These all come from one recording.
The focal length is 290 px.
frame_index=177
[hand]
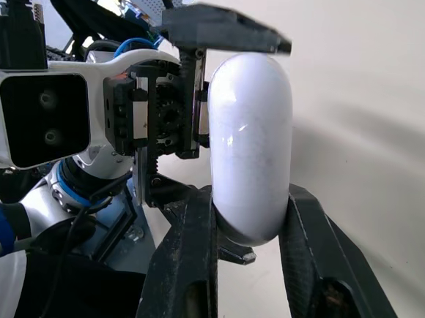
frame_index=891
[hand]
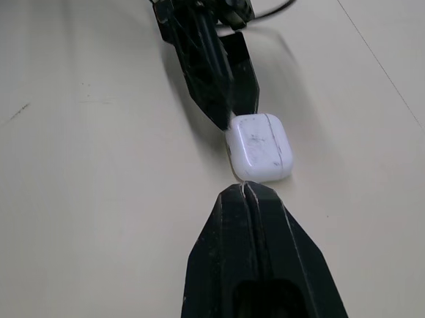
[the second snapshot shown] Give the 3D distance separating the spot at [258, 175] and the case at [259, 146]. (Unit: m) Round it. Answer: 0.02
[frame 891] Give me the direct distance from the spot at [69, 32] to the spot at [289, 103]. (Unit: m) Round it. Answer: 0.20
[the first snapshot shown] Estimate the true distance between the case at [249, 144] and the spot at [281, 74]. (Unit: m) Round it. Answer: 0.02
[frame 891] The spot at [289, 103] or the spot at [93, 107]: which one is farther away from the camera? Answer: spot at [289, 103]
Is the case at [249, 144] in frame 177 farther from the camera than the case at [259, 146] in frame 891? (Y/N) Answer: N
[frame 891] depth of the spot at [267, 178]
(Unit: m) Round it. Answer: 0.20
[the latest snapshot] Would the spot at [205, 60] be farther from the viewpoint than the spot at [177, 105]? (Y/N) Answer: N
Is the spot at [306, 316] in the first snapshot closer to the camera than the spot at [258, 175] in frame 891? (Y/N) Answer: Y
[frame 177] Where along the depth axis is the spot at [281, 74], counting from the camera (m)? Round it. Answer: 0.07
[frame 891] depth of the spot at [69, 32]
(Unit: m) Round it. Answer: 0.24
